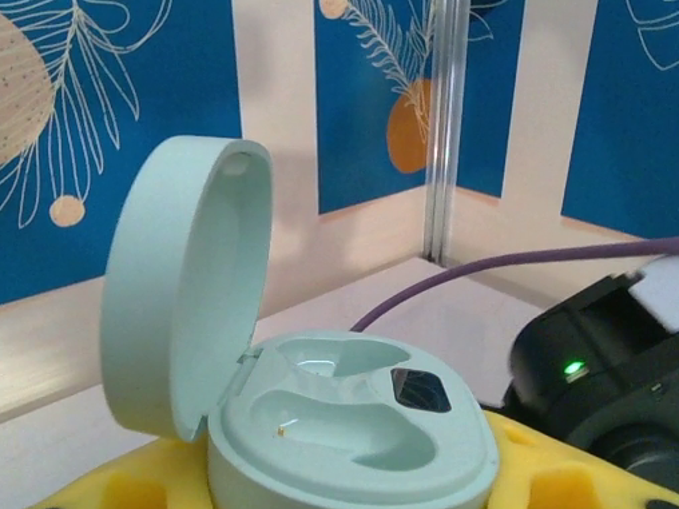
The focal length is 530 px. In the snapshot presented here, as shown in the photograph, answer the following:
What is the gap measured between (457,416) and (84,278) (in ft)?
2.062

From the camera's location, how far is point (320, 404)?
0.071m

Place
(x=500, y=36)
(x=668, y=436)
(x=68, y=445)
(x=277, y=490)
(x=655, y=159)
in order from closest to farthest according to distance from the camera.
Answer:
1. (x=277, y=490)
2. (x=668, y=436)
3. (x=68, y=445)
4. (x=655, y=159)
5. (x=500, y=36)

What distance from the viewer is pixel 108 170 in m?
0.599

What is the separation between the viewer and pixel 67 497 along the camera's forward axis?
0.064 metres

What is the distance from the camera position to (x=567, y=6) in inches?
28.78

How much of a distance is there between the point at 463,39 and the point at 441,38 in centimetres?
3.5

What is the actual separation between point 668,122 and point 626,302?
0.586m

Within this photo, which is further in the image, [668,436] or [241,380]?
[668,436]

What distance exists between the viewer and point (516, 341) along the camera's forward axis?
0.240 meters

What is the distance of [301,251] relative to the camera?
824 millimetres

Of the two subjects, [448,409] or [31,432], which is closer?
[448,409]

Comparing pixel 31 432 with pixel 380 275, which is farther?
pixel 380 275

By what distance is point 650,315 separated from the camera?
199 mm

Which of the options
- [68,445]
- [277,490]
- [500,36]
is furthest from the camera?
[500,36]

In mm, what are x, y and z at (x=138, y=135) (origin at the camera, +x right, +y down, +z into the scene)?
(-232, -137, 607)

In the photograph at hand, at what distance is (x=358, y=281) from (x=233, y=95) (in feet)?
1.218

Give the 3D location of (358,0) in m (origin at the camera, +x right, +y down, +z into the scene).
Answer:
(0.028, -0.364, 0.749)

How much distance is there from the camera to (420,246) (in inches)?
40.29

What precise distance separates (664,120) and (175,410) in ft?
2.565

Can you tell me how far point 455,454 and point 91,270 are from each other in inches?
24.95

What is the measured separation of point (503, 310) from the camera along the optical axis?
79.9 cm

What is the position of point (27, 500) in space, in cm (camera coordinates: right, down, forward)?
(-28.9, 22.8, 48.6)
